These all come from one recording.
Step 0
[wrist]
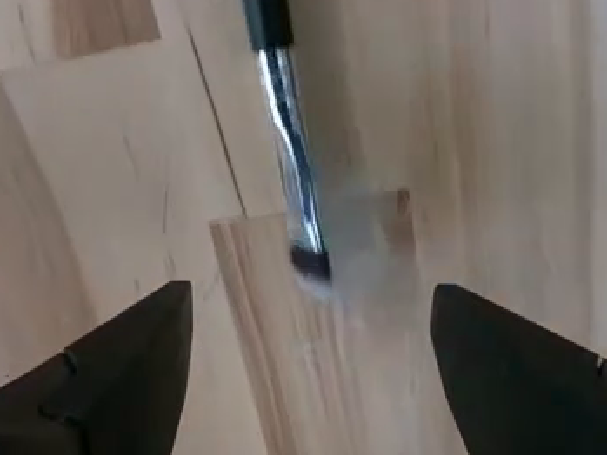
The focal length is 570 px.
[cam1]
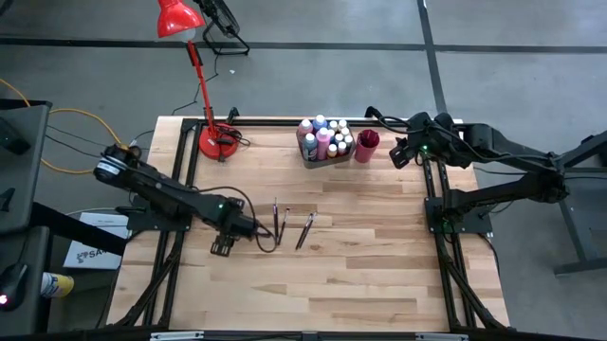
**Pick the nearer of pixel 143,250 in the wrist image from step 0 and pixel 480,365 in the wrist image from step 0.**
Pixel 480,365 in the wrist image from step 0.

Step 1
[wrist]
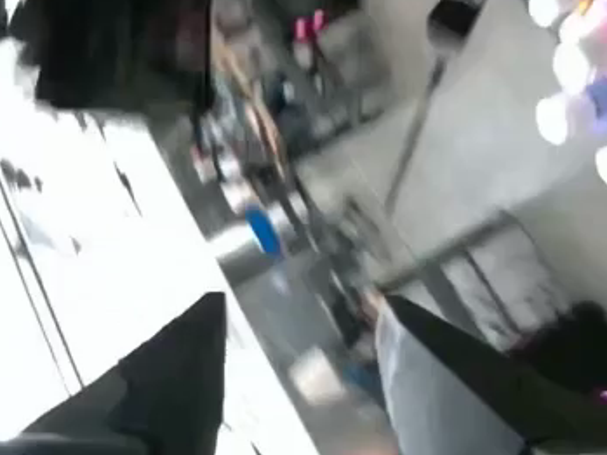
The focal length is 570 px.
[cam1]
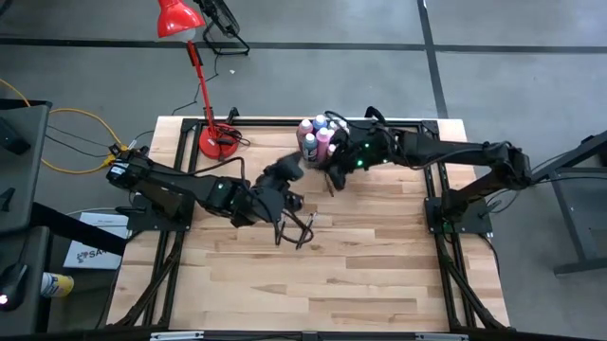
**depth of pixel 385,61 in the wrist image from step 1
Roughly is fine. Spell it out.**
Three hundred fifty-six centimetres.

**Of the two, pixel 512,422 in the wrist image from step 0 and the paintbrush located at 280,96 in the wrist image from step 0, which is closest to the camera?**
Pixel 512,422 in the wrist image from step 0.

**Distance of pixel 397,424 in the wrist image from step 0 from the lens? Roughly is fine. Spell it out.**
Fifteen centimetres.

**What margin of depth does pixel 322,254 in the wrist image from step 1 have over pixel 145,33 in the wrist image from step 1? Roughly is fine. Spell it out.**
Four hundred seven centimetres.

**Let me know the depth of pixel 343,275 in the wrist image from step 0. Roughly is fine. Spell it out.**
Thirteen centimetres.

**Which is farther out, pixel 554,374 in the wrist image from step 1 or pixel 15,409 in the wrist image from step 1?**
Pixel 15,409 in the wrist image from step 1.

